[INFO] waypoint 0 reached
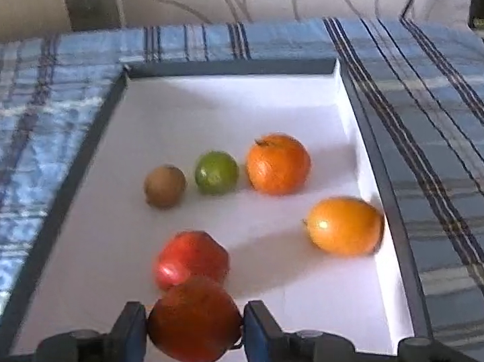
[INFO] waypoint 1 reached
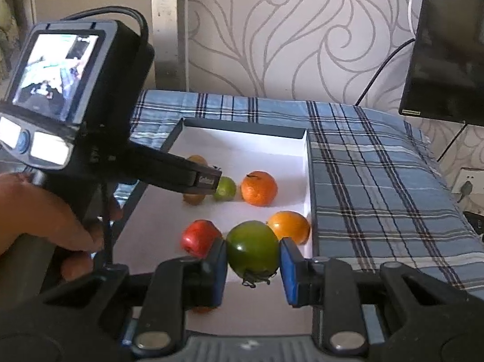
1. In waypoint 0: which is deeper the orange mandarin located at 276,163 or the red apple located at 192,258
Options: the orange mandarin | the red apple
the orange mandarin
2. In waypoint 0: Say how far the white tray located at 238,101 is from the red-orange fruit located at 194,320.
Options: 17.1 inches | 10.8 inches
10.8 inches
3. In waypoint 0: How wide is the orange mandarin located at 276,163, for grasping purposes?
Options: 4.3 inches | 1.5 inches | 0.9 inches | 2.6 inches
1.5 inches
